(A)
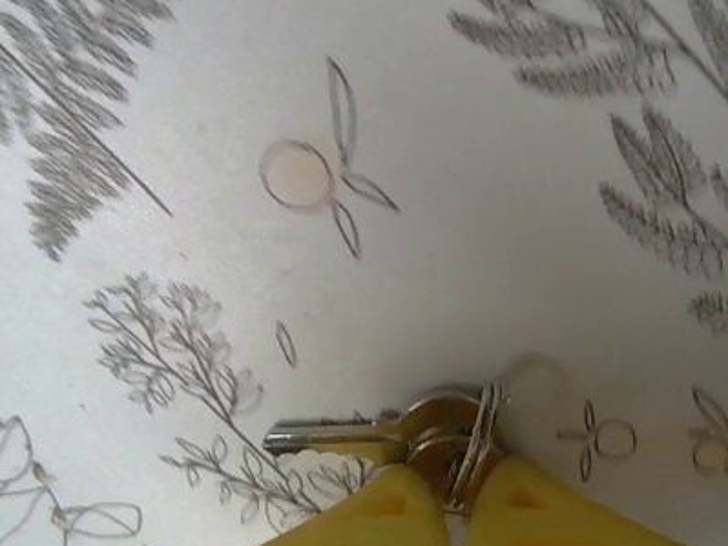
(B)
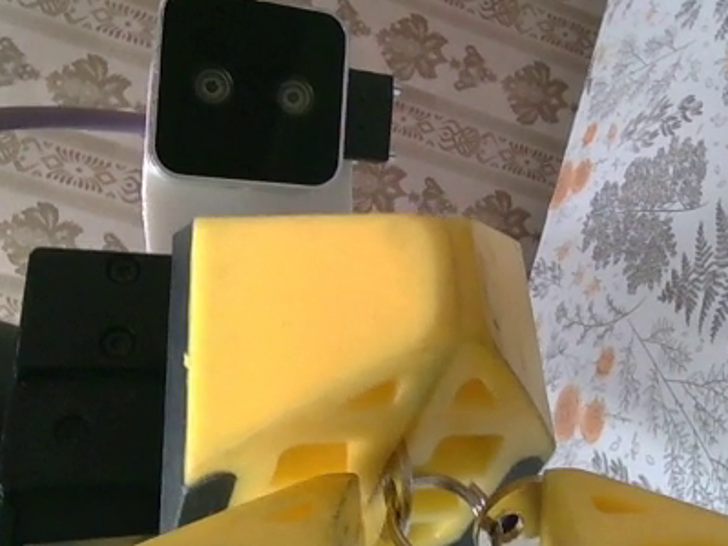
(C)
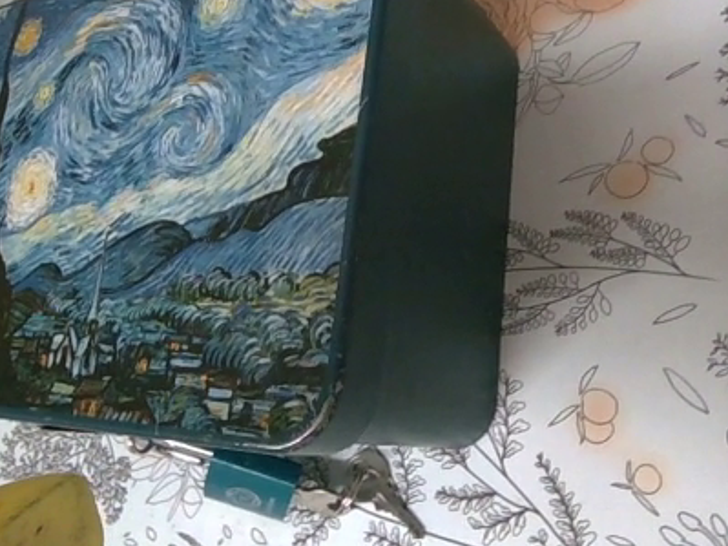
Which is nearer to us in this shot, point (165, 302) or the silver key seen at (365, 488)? point (165, 302)
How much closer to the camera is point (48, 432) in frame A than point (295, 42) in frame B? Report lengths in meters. 0.061
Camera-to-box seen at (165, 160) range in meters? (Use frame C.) 0.174
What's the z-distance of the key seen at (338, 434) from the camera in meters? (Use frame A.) 0.094
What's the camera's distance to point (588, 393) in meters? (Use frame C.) 0.178
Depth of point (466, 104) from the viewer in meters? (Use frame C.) 0.178
